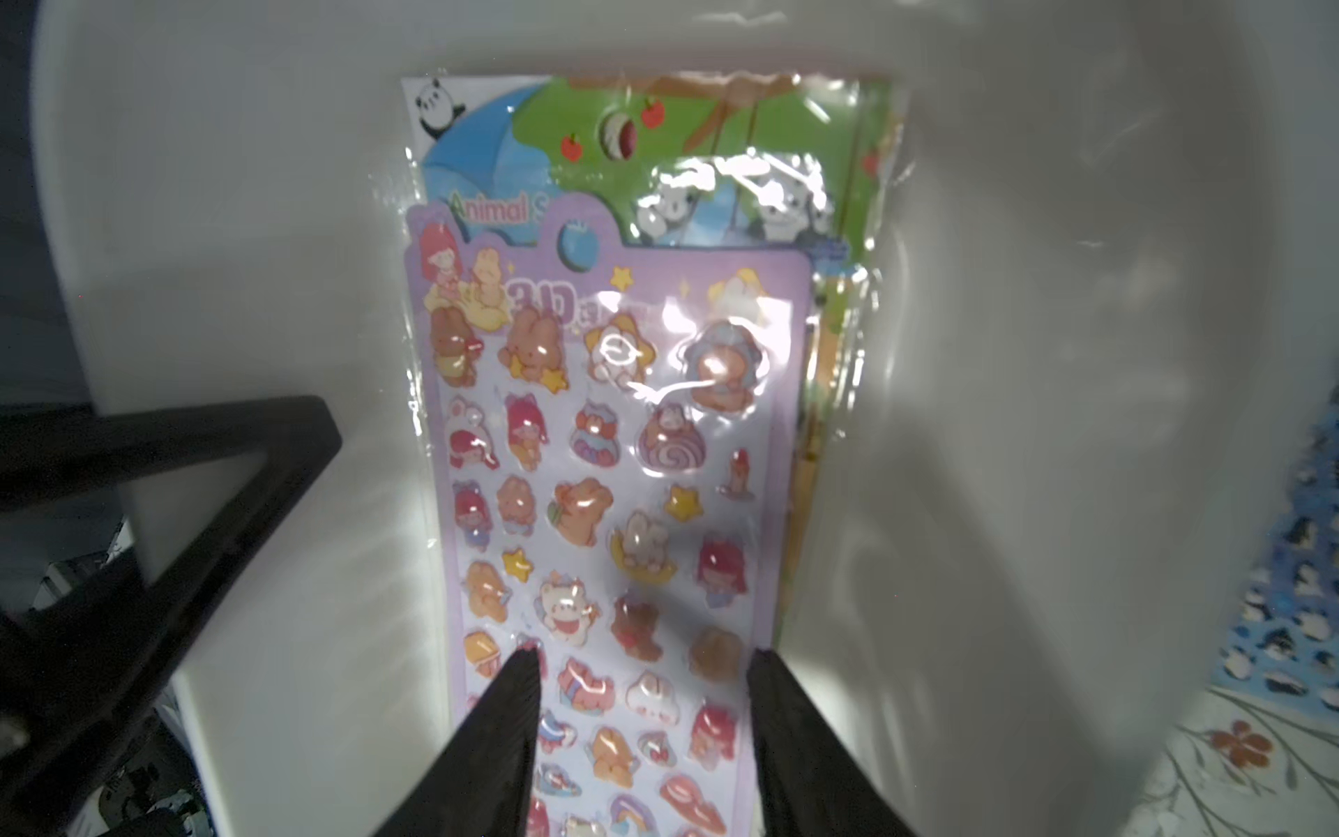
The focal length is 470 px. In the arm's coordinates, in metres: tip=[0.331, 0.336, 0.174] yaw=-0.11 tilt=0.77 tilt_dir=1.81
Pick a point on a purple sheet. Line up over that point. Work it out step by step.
Purple sheet: pixel (616, 471)
Where the gripper would land: (672, 660)
Error right in the picture ≈ -0.007 m
Error up in the picture ≈ 0.038 m
Picture right, in the arm's axes = (cos(yaw), sin(yaw)) = (cos(-0.11), sin(-0.11)) = (0.994, -0.110)
Picture up, in the arm's axes = (-sin(yaw), cos(yaw)) = (0.110, 0.994)
Move = error right · picture right + error up · picture up = -0.007 · (0.994, -0.110) + 0.038 · (0.110, 0.994) = (-0.003, 0.039) m
New position = tip + move = (0.331, 0.336) + (-0.003, 0.039) = (0.328, 0.375) m
Length of the move = √((-0.003)² + 0.039²) = 0.039 m
Lined up before the move (within 0.02 m)? 0.039 ≥ 0.02, so no
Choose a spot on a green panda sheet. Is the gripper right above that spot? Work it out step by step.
Green panda sheet: pixel (689, 145)
Where the gripper would land: (672, 660)
Error right in the picture ≈ 0.017 m
Error up in the picture ≈ 0.089 m
Picture right, in the arm's axes = (cos(yaw), sin(yaw)) = (cos(-0.11), sin(-0.11)) = (0.994, -0.110)
Picture up, in the arm's axes = (-sin(yaw), cos(yaw)) = (0.110, 0.994)
Move = error right · picture right + error up · picture up = 0.017 · (0.994, -0.110) + 0.089 · (0.110, 0.994) = (0.027, 0.087) m
New position = tip + move = (0.331, 0.336) + (0.027, 0.087) = (0.358, 0.423) m
Length of the move = √(0.027² + 0.087²) = 0.091 m
Lined up (within 0.02 m)? 0.091 ≥ 0.02, so no
